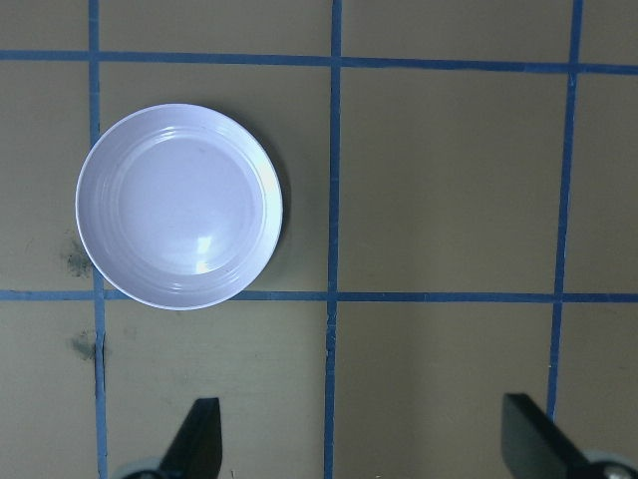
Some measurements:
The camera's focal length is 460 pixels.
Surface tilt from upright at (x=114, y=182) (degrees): 66
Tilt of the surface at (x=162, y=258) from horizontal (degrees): 3
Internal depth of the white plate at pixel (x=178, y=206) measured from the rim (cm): 2.2
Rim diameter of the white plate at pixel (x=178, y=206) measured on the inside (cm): 19.0
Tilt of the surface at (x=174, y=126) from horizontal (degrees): 32
